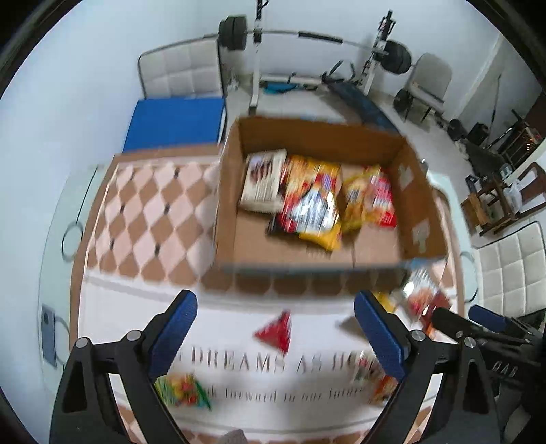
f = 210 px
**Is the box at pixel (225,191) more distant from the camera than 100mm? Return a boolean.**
True

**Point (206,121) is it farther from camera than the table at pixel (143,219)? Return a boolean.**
True

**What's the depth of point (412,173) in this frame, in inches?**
Somewhere near 12.6in.

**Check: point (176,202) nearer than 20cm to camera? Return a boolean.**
False

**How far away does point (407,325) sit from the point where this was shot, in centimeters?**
Roughly 29.9cm from the viewpoint.

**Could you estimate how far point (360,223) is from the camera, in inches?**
12.3in, roughly.

